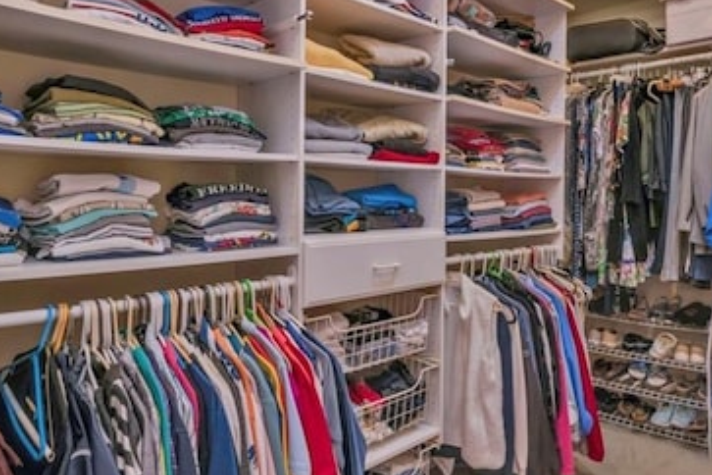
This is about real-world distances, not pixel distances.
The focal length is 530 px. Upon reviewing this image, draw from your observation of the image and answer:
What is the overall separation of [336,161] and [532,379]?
1052mm

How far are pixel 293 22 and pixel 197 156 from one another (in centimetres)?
48

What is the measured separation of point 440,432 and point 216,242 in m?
1.11

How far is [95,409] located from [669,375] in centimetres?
263

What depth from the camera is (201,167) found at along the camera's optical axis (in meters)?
1.73

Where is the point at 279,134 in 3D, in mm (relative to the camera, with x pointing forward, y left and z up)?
(1595, 219, 312)

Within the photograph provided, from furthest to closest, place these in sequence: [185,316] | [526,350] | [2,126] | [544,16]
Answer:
[544,16] → [526,350] → [185,316] → [2,126]

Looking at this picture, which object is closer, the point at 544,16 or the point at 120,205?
the point at 120,205

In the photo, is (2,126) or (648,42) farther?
(648,42)

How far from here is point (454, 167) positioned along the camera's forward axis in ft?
6.66

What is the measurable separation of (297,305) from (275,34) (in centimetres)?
80

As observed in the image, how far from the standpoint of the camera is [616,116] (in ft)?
8.11

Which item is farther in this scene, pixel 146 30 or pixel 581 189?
pixel 581 189

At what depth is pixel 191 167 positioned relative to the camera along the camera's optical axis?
1.71 metres

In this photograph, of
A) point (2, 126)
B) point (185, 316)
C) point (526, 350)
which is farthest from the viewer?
point (526, 350)

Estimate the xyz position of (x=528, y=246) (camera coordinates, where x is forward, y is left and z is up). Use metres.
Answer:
(2.52, -0.86, -0.04)

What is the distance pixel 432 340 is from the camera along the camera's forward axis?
1994mm

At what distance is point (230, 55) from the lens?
4.57ft

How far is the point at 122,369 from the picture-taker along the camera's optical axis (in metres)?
1.24

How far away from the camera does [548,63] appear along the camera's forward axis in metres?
2.30

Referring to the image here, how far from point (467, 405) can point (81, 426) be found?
1.24m

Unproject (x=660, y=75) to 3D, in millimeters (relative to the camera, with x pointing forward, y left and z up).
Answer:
(2535, -1609, 854)

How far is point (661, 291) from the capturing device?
276cm
